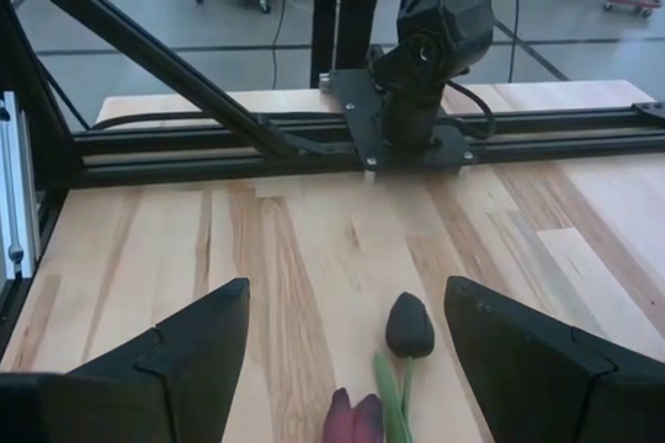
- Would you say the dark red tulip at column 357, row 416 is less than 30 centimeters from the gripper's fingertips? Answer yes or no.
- Yes
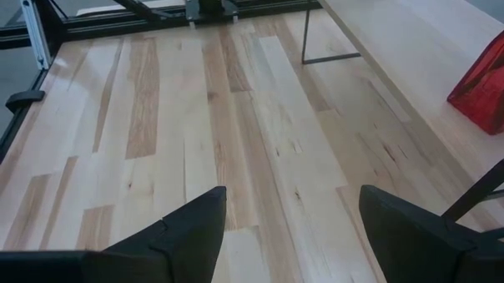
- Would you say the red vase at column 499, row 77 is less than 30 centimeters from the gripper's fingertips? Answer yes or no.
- Yes
